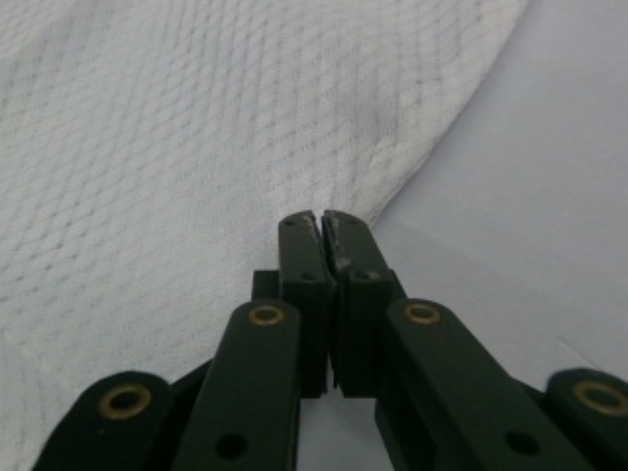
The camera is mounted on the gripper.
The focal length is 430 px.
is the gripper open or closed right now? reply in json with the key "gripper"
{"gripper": "closed"}
What's the distance to the spot at [389, 167] from the camera position? Don't use digits.
One hundred eight millimetres
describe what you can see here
a white fabric with a textured, mesh-like pattern is spread over a plain pale surface, with its edge curving down from the upper right. a black gripper with brass-coloured rings at its joints reaches in from the bottom, its fingertips near the fabric's edge.
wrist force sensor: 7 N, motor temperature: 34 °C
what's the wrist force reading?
7 N
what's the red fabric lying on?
the fabric is actually white, and it's lying on a plain, pale surface.
